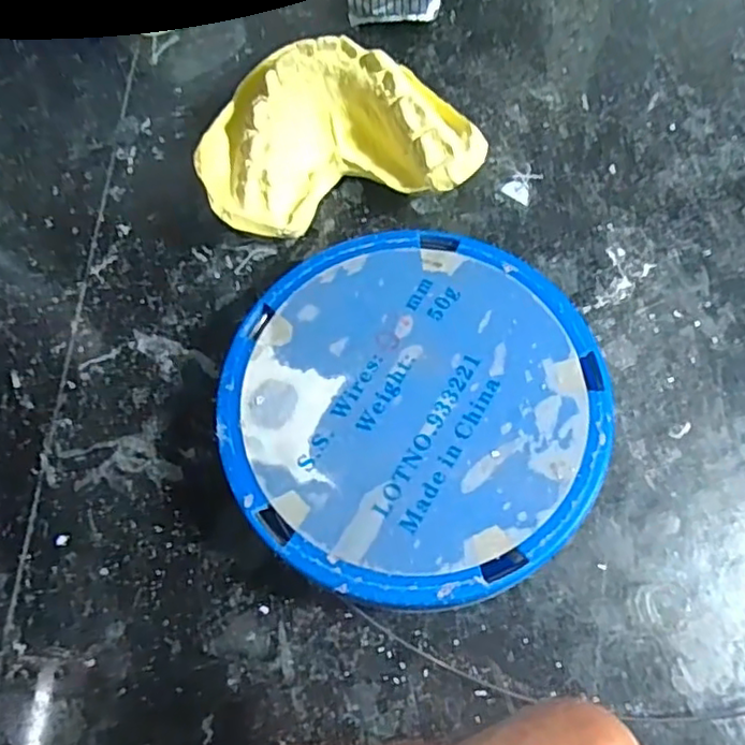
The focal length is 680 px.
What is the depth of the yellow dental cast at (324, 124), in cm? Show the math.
Edge pixels: (210, 209), (476, 126)
Actual size ≈ 6.7 cm
Size in the image = √((476 - 210)² + (209 - 126)²) = 279 px
Distance = focal length · actual size / size in the image = 680 · 6.7 / 279 = 16.3 cm
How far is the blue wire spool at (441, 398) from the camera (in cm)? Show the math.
Edge pixels: (216, 421), (616, 421)
Actual size ≈ 8.5 cm
Size in the image = 616 - 216 = 400 px
Distance = focal length · actual size / size in the image = 680 · 8.5 / 400 = 14.4 cm
